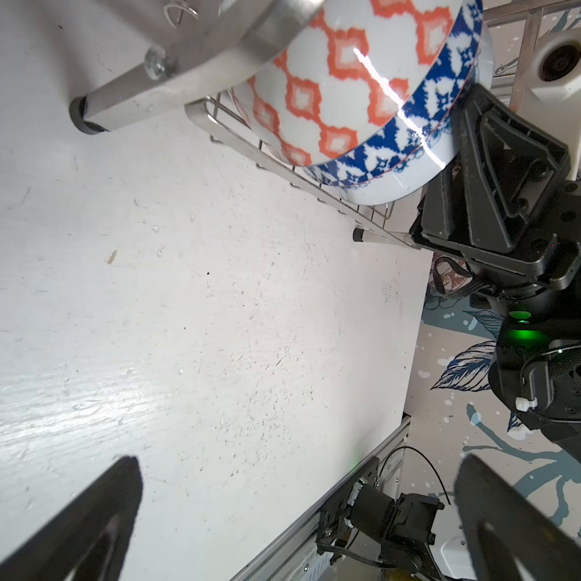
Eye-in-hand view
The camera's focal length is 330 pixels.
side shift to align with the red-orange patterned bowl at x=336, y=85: Right: 0.6 inches
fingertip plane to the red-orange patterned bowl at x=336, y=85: 2.9 inches
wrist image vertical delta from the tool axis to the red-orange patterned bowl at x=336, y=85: Up: 3.7 inches
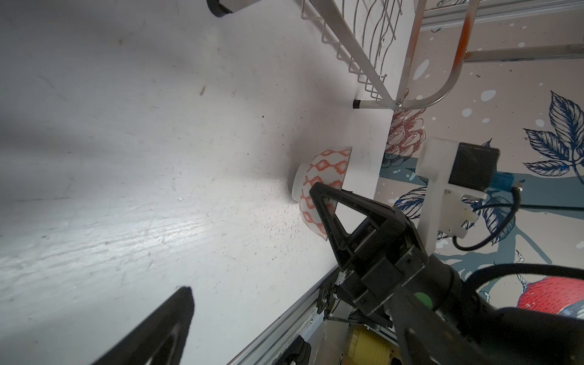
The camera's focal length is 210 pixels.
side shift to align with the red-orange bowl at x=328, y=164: Right: 1.8 inches
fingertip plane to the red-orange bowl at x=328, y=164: 5.9 inches
